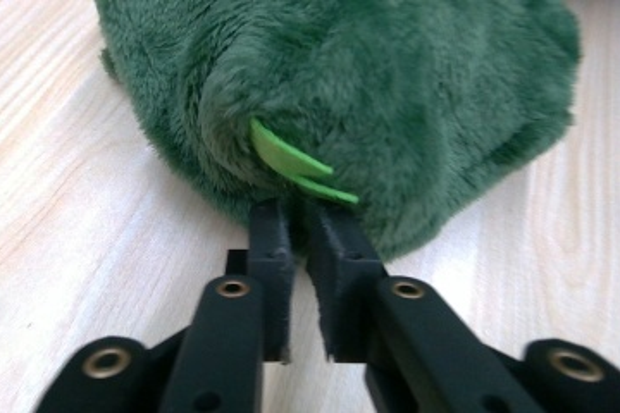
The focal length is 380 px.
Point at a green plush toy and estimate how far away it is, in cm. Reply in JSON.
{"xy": [379, 78], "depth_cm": 9.4}
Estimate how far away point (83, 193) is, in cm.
13.7
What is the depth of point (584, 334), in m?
0.130
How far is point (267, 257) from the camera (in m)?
0.078
